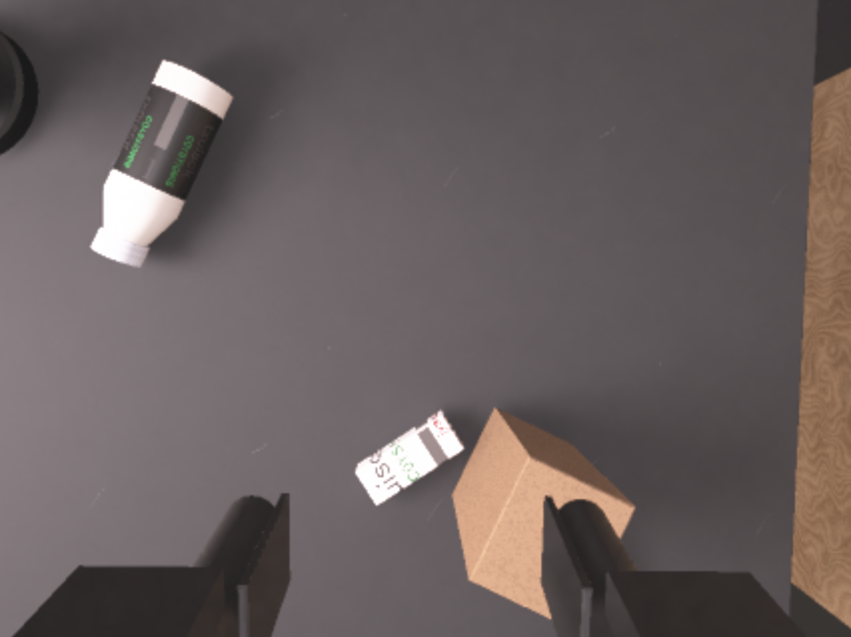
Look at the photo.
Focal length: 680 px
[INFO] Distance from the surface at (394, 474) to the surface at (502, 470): 9.8 cm
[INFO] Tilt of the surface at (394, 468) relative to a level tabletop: 0 degrees
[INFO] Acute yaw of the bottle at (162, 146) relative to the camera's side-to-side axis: 65 degrees
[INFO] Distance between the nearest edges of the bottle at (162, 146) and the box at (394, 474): 18.4 cm
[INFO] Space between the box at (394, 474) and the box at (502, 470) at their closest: 0.9 cm
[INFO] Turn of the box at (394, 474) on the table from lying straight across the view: 33 degrees
